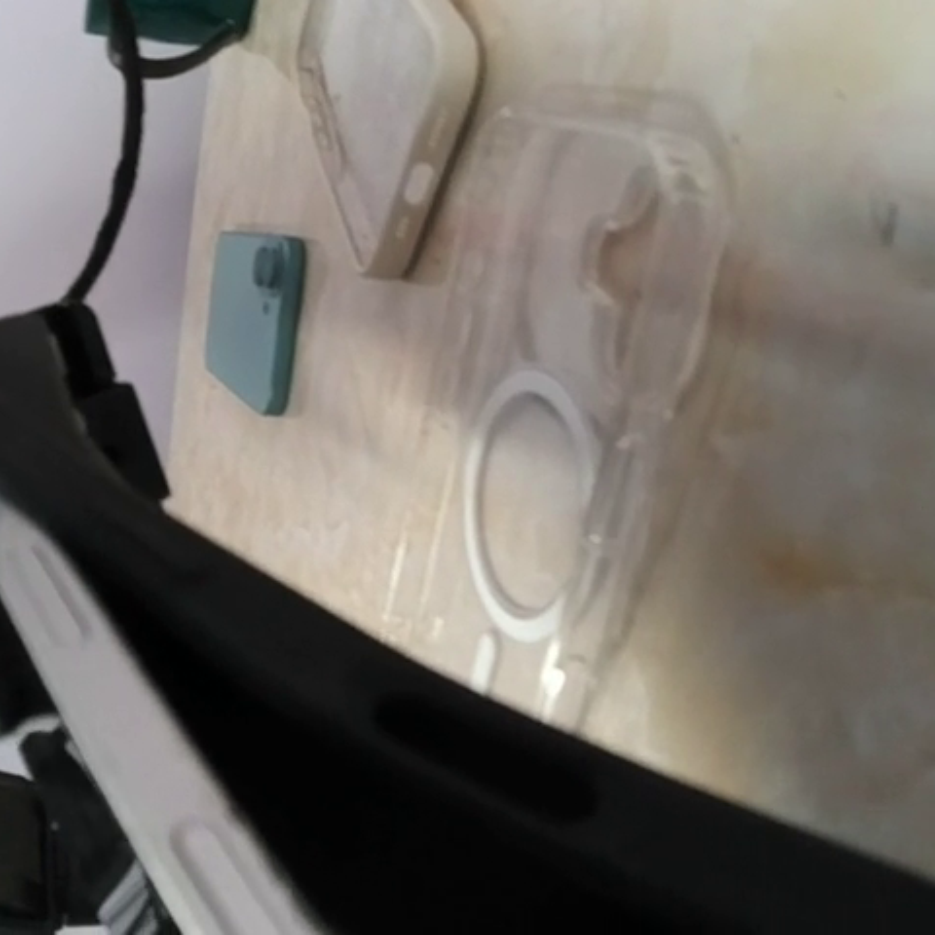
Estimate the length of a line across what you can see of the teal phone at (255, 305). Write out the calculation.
Actual size ≈ 6.9 cm
Edge pixels: (245, 401), (263, 235)
Apparent size = √((263 − 245)² + (401 − 235)²) = 167 px
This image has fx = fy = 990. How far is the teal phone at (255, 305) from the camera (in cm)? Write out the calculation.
Distance = focal length × actual size / apparent size = 990 × 6.9 / 167 = 40.9 cm
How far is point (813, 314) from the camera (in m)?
0.128
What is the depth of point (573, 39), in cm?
19.1
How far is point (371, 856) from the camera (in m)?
0.073
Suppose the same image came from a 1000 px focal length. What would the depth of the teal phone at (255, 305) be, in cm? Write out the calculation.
Distance = focal length × actual size / apparent size = 1000 × 6.9 / 167 = 41.3 cm
